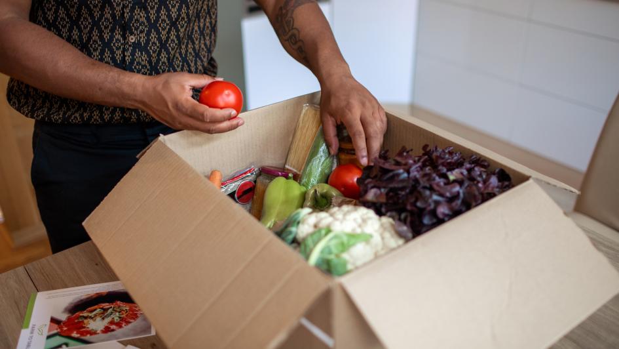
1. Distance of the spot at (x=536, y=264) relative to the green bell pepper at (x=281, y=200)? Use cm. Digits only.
43
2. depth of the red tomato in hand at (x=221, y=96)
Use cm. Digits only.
134
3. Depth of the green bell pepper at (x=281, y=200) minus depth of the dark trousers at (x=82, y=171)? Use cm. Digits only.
-25
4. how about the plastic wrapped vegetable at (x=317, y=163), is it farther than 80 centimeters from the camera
Yes
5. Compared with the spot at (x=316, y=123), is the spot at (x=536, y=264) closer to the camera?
Yes
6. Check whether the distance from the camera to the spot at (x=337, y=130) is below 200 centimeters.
Yes
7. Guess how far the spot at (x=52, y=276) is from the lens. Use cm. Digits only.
139
